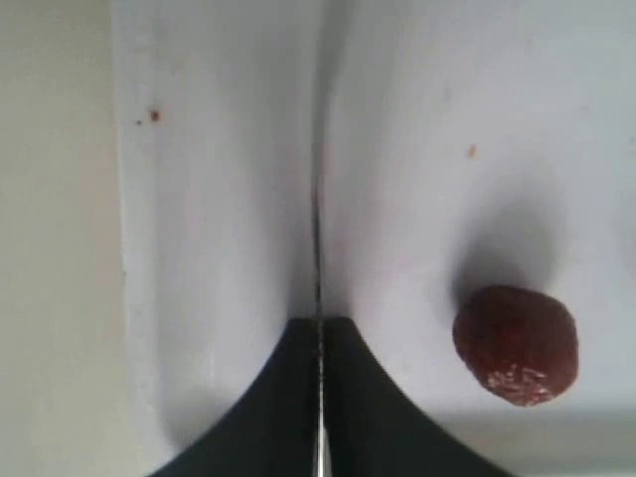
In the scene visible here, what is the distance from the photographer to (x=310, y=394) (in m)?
0.091

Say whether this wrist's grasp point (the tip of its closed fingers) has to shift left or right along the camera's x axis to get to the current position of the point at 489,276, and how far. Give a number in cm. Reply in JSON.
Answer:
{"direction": "right", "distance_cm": 4.0}

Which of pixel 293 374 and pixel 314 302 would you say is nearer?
pixel 293 374

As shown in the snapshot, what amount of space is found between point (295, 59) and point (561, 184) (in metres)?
0.067

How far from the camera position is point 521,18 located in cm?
10.1

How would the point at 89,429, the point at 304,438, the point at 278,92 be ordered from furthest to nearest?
1. the point at 89,429
2. the point at 278,92
3. the point at 304,438

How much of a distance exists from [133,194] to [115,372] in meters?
0.046

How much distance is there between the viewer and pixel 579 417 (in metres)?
0.135

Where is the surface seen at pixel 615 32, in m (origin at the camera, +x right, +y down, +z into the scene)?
(0.063, -0.039, 0.104)

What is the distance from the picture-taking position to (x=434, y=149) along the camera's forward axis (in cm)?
10.8

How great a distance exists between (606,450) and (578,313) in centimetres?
4.3

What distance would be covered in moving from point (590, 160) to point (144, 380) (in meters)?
0.116

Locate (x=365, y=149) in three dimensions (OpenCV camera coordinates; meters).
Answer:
(0.011, -0.015, 0.106)

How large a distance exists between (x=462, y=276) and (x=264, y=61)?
0.067 meters

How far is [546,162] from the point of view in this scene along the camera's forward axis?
4.39 inches

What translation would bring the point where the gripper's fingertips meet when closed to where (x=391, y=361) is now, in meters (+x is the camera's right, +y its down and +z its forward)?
(0.017, 0.002, 0.003)

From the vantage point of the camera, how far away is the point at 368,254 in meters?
0.114

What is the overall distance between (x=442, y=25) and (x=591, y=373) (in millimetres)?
98

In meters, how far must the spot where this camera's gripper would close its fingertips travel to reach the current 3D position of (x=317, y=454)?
0.026

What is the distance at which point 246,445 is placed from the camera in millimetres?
68

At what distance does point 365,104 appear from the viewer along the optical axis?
10.3 cm

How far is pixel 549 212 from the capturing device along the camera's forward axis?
0.115 meters

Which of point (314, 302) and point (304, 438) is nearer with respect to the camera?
point (304, 438)

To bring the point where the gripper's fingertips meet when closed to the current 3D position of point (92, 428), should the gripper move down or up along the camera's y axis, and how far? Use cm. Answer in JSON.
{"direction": "down", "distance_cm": 1.8}

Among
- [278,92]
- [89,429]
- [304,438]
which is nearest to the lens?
[304,438]

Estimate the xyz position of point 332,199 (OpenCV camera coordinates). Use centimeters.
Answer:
(0.4, -0.5, 10.9)

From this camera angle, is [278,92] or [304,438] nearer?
[304,438]
